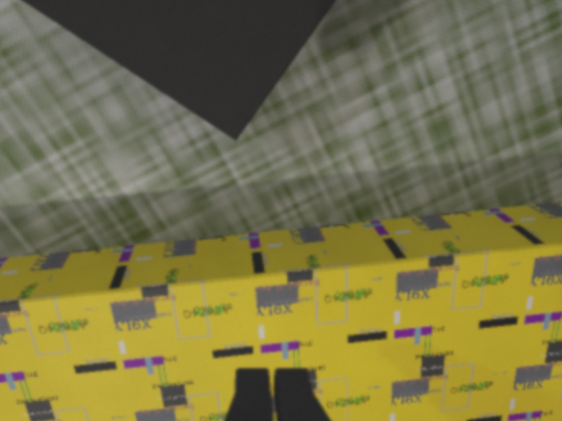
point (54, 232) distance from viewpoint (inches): 7.2
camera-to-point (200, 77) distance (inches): 5.3
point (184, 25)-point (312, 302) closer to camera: point (184, 25)
